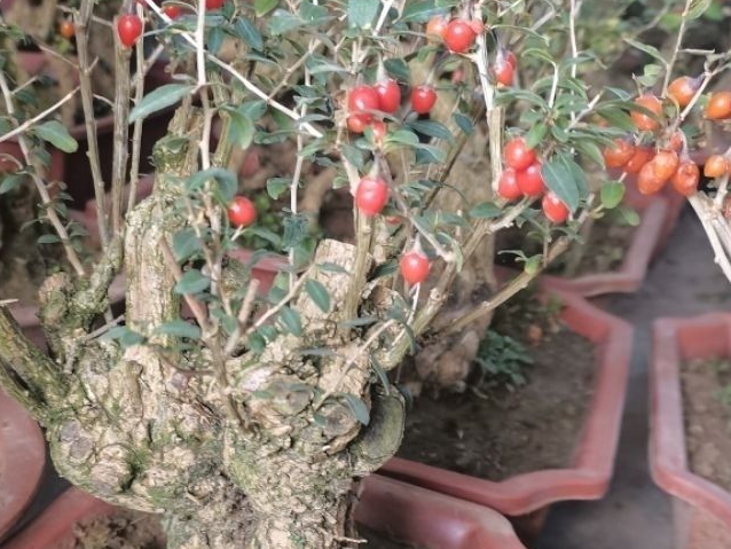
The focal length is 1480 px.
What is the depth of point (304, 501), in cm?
43.3
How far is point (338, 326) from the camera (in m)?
0.409
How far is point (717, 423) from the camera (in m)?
0.682
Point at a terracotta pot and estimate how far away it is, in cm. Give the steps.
Location: (587, 451)
Edge pixels: (490, 508), (633, 331)
Size in the image = sqrt((633 - 490)**2 + (508 - 331)**2) = 228 px
Physical size ~ 9.4 cm
Distance = focal length * physical size / size in the image = 1480 * 9.4 / 228 = 61.0 cm
